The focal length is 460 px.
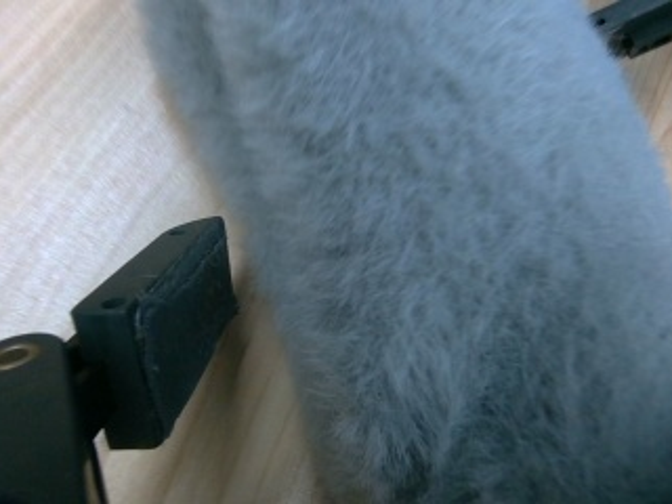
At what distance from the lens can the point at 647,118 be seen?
15.8 centimetres

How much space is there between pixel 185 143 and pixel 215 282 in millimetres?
43

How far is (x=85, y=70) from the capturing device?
12.1 cm

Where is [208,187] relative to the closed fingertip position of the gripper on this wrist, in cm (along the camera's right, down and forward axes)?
(-5.0, -1.7, 0.1)

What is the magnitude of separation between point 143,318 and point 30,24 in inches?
3.87

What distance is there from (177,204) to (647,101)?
16.8 centimetres

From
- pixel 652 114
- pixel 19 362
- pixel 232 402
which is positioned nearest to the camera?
pixel 19 362

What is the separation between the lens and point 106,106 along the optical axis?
0.119m

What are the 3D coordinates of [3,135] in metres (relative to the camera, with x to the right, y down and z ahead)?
(-0.077, -0.027, 0.113)

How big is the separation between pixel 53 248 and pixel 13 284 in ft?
0.035

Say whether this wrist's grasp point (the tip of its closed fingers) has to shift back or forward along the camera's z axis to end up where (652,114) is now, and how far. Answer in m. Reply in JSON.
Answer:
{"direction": "forward", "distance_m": 0.049}

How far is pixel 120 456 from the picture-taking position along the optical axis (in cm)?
10.0

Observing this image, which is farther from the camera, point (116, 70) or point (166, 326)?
point (116, 70)

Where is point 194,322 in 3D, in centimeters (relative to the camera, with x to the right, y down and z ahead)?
(-2.5, 1.2, 8.2)

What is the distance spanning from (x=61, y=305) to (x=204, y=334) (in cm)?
4.1

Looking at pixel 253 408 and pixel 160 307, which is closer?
pixel 160 307

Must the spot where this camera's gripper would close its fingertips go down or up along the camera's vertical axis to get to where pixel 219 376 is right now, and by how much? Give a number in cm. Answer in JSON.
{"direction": "down", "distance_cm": 2.7}

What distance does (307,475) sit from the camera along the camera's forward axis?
10.5cm

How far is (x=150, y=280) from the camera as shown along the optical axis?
0.074 metres

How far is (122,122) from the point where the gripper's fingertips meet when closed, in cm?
8.1

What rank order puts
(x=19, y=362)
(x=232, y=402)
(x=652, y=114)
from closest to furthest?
(x=19, y=362), (x=232, y=402), (x=652, y=114)

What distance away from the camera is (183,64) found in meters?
0.114

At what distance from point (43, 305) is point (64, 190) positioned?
0.027 metres

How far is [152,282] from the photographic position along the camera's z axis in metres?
0.074

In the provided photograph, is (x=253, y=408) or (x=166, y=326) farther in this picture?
(x=253, y=408)

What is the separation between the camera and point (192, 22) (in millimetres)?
111

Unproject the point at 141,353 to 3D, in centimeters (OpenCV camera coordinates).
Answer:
(-2.8, 1.5, 6.8)
